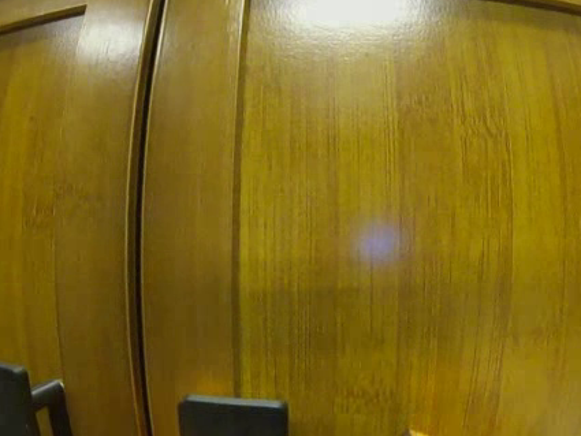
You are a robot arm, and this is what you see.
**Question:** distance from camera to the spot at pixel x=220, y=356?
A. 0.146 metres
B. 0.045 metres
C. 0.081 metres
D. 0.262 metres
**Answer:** A

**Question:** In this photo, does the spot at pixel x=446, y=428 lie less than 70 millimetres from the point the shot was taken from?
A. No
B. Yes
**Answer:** A

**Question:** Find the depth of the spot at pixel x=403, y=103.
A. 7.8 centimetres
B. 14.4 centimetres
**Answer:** B

